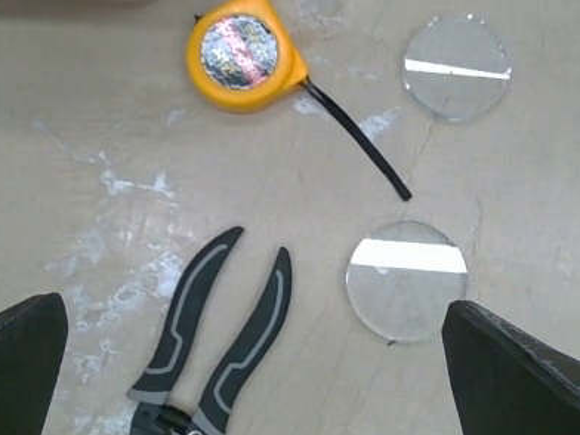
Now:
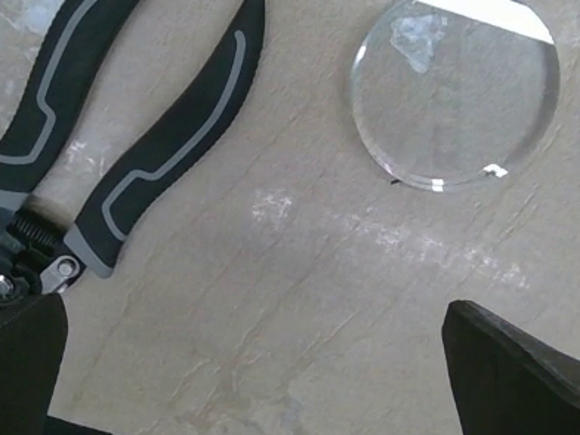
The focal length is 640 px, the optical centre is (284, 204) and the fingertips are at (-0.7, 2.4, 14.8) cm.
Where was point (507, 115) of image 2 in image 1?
[443, 288]
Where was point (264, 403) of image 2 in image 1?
out of view
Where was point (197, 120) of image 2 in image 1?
[263, 325]
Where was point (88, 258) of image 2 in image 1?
[208, 429]
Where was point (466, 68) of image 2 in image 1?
[411, 267]
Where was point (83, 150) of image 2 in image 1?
[198, 361]
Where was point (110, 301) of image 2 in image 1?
out of view
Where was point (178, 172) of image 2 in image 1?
[257, 360]
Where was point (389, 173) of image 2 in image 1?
[385, 338]
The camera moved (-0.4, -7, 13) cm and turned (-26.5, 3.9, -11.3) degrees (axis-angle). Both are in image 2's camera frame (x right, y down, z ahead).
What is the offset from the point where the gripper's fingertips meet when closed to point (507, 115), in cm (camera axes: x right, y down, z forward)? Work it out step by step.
Match in image 1: (443, 288)
Lens distortion: small
With the camera's turn undone = (443, 288) rotated by (26.5, -3.9, 11.3) degrees = (412, 13)
Shift in y = 13 − 115 = -102 px
Pixels from centre = 13 − 204 = -191 px
Depth = (focal length × move down − pixels from centre × move ahead) ÷ shift = (640 × (-7) − (-191) × 13) ÷ (-102) = (-4480 − (-2483)) ÷ (-102) = -1997 ÷ (-102) = 19.6 cm
Right of the camera = (x − centre x) × depth ÷ focal length = (507 − 284) × 19.6 ÷ 640 = 6.8 cm
Down from the camera = (y − centre y) × depth ÷ focal length = (115 − 204) × 19.6 ÷ 640 = -2.7 cm
Offset = (right, down, depth) − fingertips = (6.8, -2.7, 19.6) − (-0.7, 2.4, 14.8) = (7.5, -5.1, 4.8) cm
Between the fingers? no
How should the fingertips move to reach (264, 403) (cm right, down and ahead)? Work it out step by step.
Match in image 1: out of view, so can't triangulate
Estimated depth ≈ 24.7 cm
Right of the camera = (x − centre x) × depth ÷ focal length = (264 − 284) × 24.7 ÷ 640 = -0.8 cm
Down from the camera = (y − centre y) × depth ÷ focal length = (403 − 204) × 24.7 ÷ 640 = 7.7 cm
Offset = (right, down, depth) − fingertips = (-0.8, 7.7, 24.7) − (-0.7, 2.4, 14.8) = (-0.1, 5.3, 9.9) cm
Between the fingers? no
